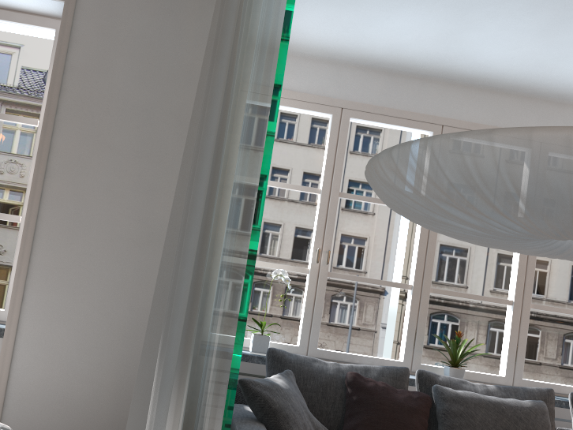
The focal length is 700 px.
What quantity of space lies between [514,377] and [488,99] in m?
1.87

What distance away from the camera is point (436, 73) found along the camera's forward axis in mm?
4699

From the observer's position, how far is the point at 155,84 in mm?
3576

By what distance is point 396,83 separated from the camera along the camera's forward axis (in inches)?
187

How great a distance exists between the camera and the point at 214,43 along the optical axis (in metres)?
1.84

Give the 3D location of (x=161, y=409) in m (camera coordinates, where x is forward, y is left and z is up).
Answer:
(1.69, 0.31, -0.48)

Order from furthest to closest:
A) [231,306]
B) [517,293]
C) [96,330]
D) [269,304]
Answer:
[269,304], [517,293], [96,330], [231,306]

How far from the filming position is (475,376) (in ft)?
15.0

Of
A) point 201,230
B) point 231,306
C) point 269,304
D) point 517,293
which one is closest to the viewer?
point 231,306

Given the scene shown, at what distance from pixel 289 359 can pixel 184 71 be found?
5.42 ft

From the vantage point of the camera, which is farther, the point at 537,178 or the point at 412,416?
the point at 412,416

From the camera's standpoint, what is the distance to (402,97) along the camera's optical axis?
4.74m

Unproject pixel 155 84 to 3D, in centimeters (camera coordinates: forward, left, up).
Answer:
(358, 67, 67)

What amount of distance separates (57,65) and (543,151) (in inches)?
102

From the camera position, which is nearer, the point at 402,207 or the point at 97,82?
the point at 402,207

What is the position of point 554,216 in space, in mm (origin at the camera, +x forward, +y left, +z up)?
(1899, -716, -5)

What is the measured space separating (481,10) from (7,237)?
6178 cm

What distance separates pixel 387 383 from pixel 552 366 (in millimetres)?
50173

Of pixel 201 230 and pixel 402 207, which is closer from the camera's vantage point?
pixel 201 230

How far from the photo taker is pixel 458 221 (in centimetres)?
219

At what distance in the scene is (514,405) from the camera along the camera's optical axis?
382 centimetres

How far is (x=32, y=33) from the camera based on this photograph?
3084 centimetres

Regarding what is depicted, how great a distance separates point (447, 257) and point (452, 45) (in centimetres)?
5149
